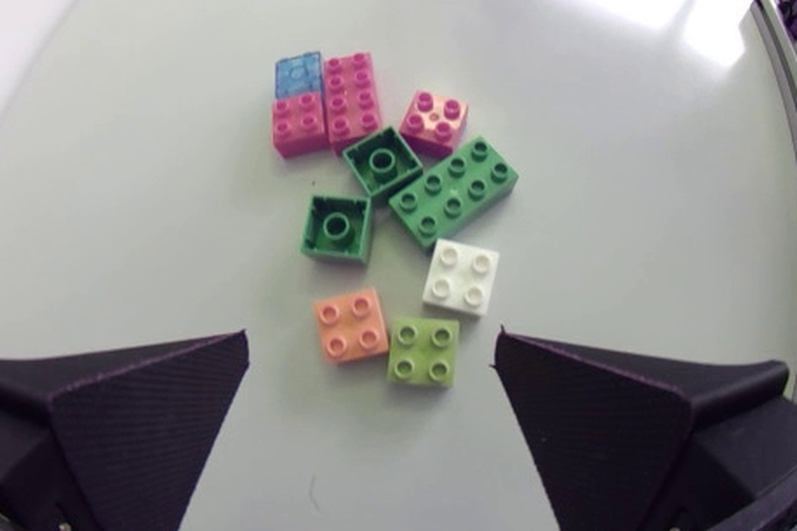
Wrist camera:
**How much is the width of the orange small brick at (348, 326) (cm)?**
Approximately 3 centimetres.

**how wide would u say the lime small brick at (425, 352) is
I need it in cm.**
3 centimetres or so.

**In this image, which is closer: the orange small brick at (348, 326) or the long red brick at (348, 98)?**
The orange small brick is the nearer one.

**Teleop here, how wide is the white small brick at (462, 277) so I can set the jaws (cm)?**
It's about 3 centimetres across.

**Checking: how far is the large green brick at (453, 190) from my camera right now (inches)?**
Close to 8 inches.

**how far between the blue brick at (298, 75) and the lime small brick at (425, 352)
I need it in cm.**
Approximately 18 centimetres.

